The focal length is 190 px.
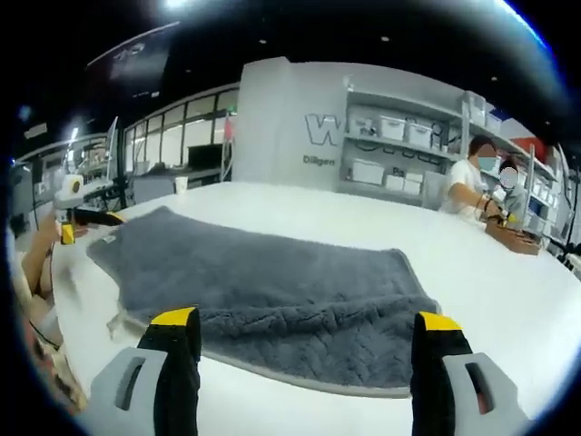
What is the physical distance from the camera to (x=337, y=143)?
2516mm

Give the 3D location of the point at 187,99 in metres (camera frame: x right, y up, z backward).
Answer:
(-2.640, 2.979, -3.162)

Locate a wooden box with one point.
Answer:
[517, 238]

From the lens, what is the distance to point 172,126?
3689 millimetres

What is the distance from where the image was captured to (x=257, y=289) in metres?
0.248

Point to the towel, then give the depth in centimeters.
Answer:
(272, 282), 26.6 centimeters

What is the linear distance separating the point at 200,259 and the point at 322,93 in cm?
289.0

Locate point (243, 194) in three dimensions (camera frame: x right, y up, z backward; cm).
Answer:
(-27.0, 15.3, -87.6)

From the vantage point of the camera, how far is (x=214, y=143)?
3.236m

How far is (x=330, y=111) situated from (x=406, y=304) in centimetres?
281.1

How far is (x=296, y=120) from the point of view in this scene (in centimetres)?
252.1

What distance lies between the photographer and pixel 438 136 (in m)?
2.018

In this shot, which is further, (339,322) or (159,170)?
(159,170)

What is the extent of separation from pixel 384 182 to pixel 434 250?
2067mm

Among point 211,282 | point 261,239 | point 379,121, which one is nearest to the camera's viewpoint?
point 211,282

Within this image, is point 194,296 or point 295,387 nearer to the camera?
point 295,387

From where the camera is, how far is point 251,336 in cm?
17.2

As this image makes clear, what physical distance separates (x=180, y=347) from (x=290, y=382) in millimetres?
116

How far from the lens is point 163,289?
8.39 inches
